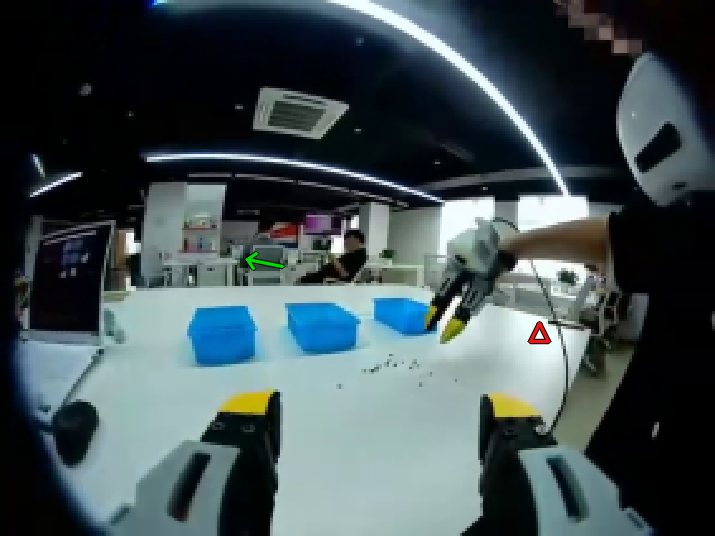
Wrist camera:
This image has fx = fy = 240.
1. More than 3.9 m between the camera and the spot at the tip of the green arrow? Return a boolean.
false
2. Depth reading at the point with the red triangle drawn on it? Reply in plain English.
The point with the red triangle drawn on it appears at a camera distance of 0.59 m.
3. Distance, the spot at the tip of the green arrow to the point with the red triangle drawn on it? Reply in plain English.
Going straight from the spot at the tip of the green arrow to the point with the red triangle drawn on it covers 2.78 m.
